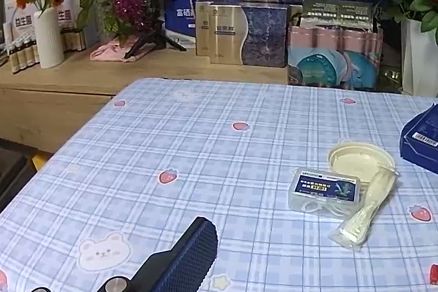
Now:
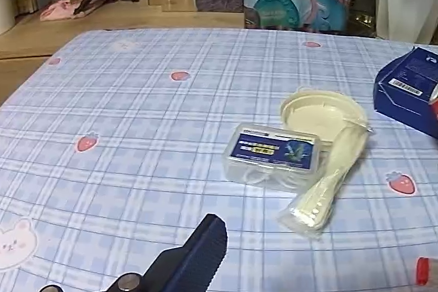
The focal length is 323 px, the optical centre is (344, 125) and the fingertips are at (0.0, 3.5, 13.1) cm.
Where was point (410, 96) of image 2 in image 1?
[428, 146]
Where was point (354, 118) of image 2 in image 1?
[385, 164]
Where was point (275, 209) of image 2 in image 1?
[327, 230]
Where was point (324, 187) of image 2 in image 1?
[363, 214]
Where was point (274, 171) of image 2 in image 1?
[327, 203]
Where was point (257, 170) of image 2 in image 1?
[313, 202]
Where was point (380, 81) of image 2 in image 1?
[405, 135]
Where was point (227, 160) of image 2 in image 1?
[291, 194]
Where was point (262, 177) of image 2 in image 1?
[317, 207]
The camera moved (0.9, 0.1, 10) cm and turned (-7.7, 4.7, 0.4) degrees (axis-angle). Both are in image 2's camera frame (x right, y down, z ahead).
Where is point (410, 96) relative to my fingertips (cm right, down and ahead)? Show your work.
Same point in image 1: (428, 146)
Lens distortion: too large to triangulate
Estimated depth ≈ 35.2 cm
Right of the camera ≈ 7.4 cm
Down from the camera ≈ -3.2 cm
From the fingertips = (right, down, depth) - fingertips = (7.4, -3.2, 35.2) - (0.0, 3.5, 13.1) = (7.4, -6.7, 22.1) cm
Would closing now pinch that exact spot? no
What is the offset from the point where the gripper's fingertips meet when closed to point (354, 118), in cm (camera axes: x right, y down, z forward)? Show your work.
Same point in image 1: (385, 164)
Lens distortion: small
With the camera's turn undone = (385, 164) rotated by (7.7, -4.7, -0.4) degrees = (358, 120)
Parallax in x = 358 - 354 = 4 px, too small to triangulate
Estimated depth ≈ 35.8 cm
Right of the camera = (x - centre x) · depth / focal length = (354 - 344) · 35.8 / 323 = 1.1 cm
Down from the camera = (y - centre y) · depth / focal length = (118 - 125) · 35.8 / 323 = -0.8 cm
From the fingertips = (right, down, depth) - fingertips = (1.1, -0.8, 35.8) - (0.0, 3.5, 13.1) = (1.1, -4.3, 22.7) cm
Would closing now pinch that exact spot? no
